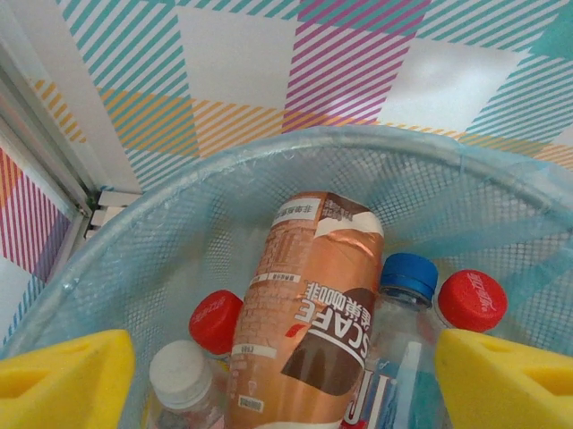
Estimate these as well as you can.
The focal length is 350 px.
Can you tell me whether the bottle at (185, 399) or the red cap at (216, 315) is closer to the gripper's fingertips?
the red cap

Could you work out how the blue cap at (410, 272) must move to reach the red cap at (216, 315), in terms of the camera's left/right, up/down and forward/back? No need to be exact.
left by 103 mm, down by 18 mm and back by 20 mm

